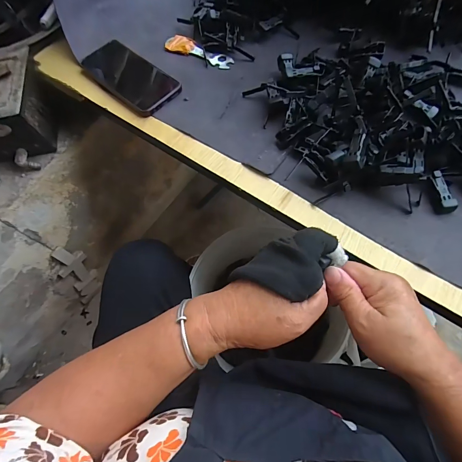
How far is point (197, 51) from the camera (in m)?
0.494
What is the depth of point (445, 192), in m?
0.349
